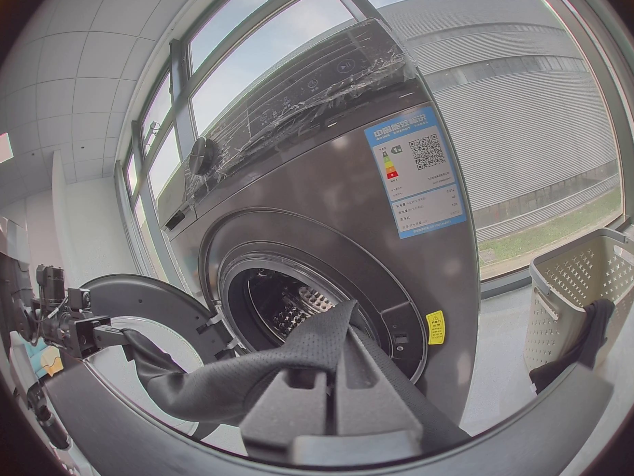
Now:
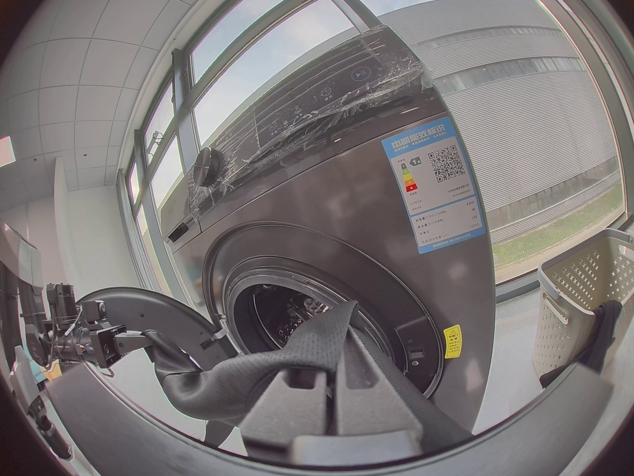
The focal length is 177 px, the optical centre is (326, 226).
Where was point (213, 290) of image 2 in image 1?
[208, 277]
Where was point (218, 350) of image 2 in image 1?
[213, 335]
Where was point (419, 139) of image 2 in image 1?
[401, 128]
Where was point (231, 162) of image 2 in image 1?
[225, 151]
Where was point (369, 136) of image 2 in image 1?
[352, 126]
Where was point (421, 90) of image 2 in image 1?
[403, 81]
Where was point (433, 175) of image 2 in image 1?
[413, 163]
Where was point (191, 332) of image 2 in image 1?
[188, 317]
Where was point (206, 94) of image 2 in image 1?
[204, 84]
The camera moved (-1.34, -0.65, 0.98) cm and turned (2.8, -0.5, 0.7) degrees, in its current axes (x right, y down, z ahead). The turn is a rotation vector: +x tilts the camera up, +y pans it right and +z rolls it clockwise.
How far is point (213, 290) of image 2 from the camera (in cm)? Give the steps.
Match in image 1: (208, 277)
Lens distortion: too large to triangulate
Depth by eye ≈ 31.5 cm
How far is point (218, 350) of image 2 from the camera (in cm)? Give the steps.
Match in image 1: (213, 335)
Lens distortion: too large to triangulate
Depth by eye ≈ 30.1 cm
